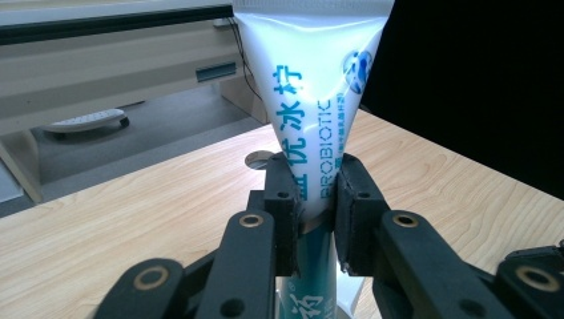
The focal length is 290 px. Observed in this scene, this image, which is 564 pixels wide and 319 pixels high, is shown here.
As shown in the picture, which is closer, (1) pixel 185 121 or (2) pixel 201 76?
(2) pixel 201 76

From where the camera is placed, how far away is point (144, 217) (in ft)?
1.112

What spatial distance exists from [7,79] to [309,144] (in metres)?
1.361

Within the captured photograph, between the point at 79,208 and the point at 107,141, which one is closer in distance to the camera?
the point at 79,208

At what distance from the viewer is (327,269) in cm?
9.8

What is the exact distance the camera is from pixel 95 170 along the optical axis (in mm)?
1389

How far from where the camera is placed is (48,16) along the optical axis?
0.889 m

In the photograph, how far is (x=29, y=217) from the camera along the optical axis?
0.342m

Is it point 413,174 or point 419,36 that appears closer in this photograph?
point 413,174

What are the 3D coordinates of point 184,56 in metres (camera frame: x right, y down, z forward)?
(-0.438, -0.461, 1.285)

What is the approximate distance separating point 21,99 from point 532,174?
1.589 meters

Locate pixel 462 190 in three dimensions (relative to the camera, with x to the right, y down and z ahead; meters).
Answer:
(0.229, 0.040, 0.364)

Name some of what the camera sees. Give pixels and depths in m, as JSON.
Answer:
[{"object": "tube", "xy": [313, 113], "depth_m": 0.079}]

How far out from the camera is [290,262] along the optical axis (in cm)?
7.9

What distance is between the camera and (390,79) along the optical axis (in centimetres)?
84.9

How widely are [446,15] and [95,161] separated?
5.209 ft

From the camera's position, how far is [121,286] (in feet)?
0.177
